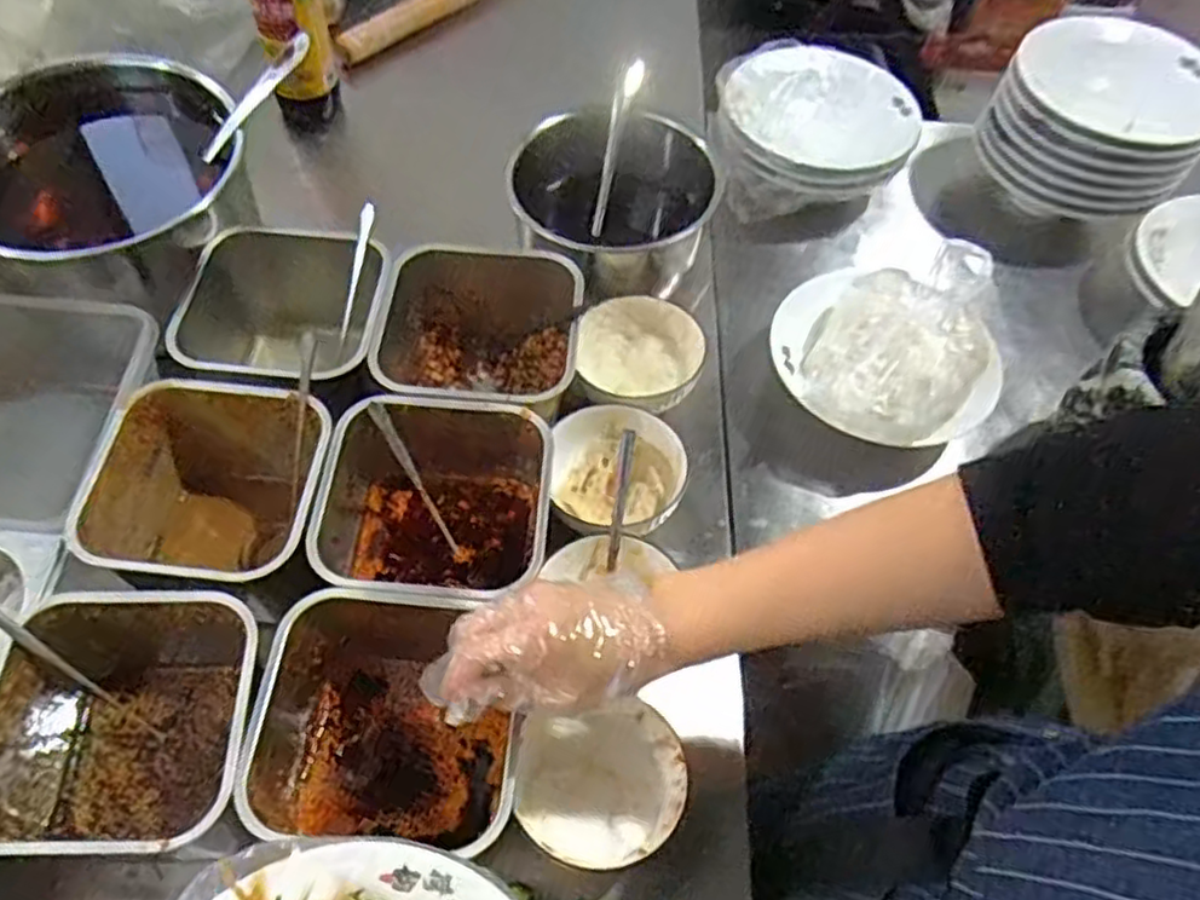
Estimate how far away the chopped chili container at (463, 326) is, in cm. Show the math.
Opposite edges: (376, 329), (578, 330)
Physical size ≈ 17.2 cm
Size in pixels = √((578 - 376)² + (330 - 329)²) = 202 px
Focal length ≈ 830 px
Depth = focal length × physical size / size in pixels = 830 × 17.2 / 202 = 70.7 cm
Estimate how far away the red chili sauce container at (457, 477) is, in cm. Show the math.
Opposite edges: (312, 508), (549, 506)
Physical size ≈ 17.7 cm
Size in pixels = √((549 - 312)² + (508 - 506)²) = 237 px
Depth = focal length × physical size / size in pixels = 830 × 17.7 / 237 = 62.0 cm
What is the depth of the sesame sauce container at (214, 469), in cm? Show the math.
Opposite edges: (85, 481), (318, 481)
Physical size ≈ 17.7 cm
Size in pixels = 318 - 85 = 233 px
Depth = focal length × physical size / size in pixels = 830 × 17.7 / 233 = 63.1 cm
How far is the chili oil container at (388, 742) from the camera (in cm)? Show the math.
Opposite edges: (248, 726), (514, 726)
Physical size ≈ 17.6 cm
Size in pixels = 514 - 248 = 266 px
Depth = focal length × physical size / size in pixels = 830 × 17.6 / 266 = 54.9 cm
